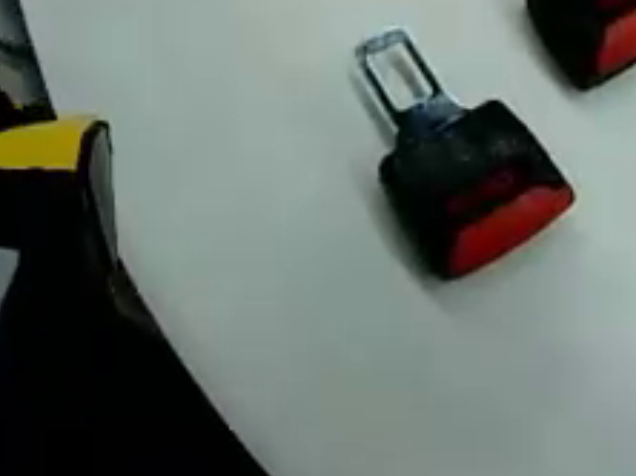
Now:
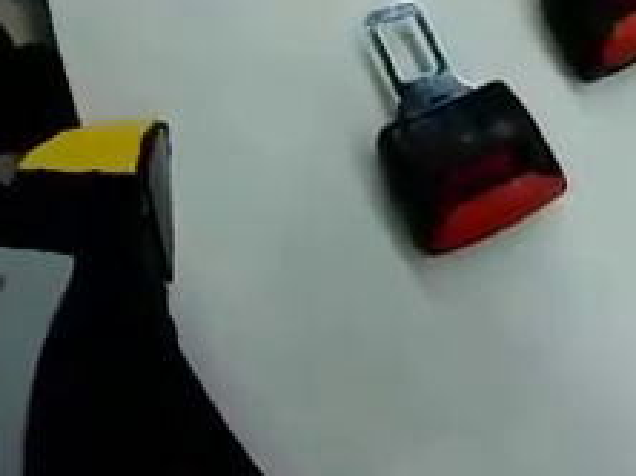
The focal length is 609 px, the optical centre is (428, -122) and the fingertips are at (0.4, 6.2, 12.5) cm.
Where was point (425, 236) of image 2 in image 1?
[438, 262]
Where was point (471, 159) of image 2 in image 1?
[475, 180]
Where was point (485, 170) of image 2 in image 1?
[490, 190]
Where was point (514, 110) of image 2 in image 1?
[512, 127]
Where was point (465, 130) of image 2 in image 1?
[466, 152]
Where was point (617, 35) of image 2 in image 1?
[609, 41]
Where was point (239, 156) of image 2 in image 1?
[244, 195]
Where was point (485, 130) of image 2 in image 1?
[486, 150]
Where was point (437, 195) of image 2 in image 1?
[444, 219]
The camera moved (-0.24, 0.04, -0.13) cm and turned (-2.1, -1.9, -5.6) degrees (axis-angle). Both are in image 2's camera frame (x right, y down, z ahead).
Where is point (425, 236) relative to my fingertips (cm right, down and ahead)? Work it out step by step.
Match in image 1: (438, 262)
Lens distortion: too large to triangulate
Estimated depth ~ 16.7 cm
Right of the camera ~ -0.1 cm
Down from the camera ~ 11.2 cm
Offset = (right, down, depth) - fingertips = (-0.1, 11.2, 16.7) - (0.4, 6.2, 12.5) = (-0.5, 5.0, 4.2) cm
Between the fingers? no
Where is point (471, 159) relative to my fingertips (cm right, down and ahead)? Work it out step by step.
Match in image 1: (475, 180)
Lens distortion: too large to triangulate
Estimated depth ~ 17.4 cm
Right of the camera ~ 1.3 cm
Down from the camera ~ 8.7 cm
Offset = (right, down, depth) - fingertips = (1.3, 8.7, 17.4) - (0.4, 6.2, 12.5) = (0.9, 2.5, 4.9) cm
Between the fingers? no
